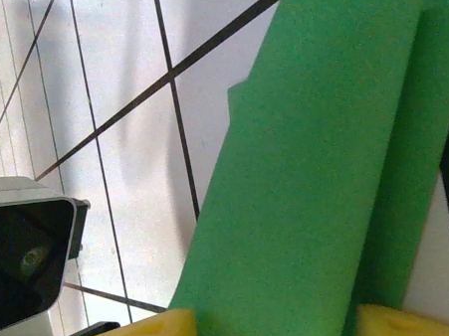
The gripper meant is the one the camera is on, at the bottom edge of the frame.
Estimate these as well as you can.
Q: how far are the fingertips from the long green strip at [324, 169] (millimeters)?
My estimate: 42 mm.
